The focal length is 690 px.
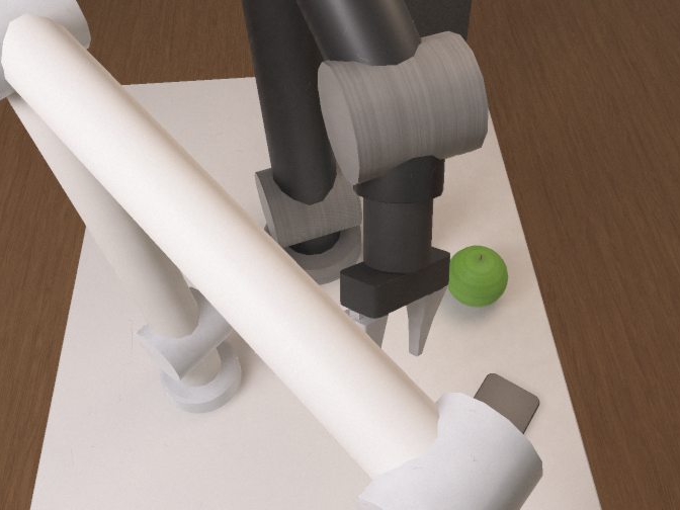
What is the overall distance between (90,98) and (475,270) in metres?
0.532

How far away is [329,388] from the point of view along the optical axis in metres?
0.366

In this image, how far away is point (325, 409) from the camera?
1.209 feet

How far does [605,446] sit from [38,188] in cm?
187.0

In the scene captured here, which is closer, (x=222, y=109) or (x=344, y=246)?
(x=344, y=246)

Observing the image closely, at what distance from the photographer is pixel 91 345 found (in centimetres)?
88.5

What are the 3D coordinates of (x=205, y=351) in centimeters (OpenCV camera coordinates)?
(-14.4, 10.4, 74.5)

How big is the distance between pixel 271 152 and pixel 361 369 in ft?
1.523

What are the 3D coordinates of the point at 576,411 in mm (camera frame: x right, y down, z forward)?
(607, 402, 1738)

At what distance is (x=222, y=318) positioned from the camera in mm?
747

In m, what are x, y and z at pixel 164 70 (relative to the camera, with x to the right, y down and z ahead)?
(-0.657, -0.692, 2.602)

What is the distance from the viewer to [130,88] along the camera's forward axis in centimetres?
117.8

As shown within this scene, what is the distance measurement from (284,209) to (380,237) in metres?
0.264

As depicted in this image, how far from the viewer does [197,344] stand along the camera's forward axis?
2.401ft

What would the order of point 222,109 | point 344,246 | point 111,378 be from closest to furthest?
point 111,378 → point 344,246 → point 222,109

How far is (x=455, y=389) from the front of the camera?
32.58 inches

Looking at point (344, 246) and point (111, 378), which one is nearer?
point (111, 378)

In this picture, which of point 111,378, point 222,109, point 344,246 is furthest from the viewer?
point 222,109

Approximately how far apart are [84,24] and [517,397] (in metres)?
0.603

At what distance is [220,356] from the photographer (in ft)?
2.717

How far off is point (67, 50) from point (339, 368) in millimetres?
278

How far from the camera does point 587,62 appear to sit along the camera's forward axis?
8.366 ft

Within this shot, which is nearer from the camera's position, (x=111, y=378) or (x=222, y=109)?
(x=111, y=378)
